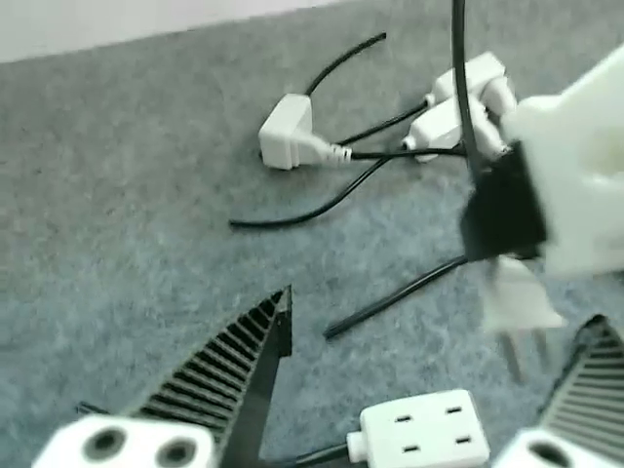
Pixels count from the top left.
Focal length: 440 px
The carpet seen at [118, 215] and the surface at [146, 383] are 115 millimetres apart.
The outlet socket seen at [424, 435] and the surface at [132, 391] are 140 millimetres apart.
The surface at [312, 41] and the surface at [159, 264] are 242 millimetres apart.
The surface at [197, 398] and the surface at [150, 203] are 224 millimetres apart.
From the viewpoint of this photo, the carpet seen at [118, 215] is 284 millimetres away.
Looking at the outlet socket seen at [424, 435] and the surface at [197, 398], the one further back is the outlet socket seen at [424, 435].
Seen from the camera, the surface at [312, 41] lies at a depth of 385 millimetres.
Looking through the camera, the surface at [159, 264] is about 260 millimetres away.
